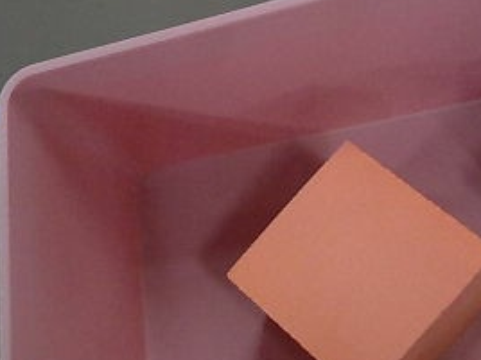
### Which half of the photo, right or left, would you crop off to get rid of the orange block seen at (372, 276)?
right

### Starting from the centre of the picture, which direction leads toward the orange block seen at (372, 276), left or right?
right

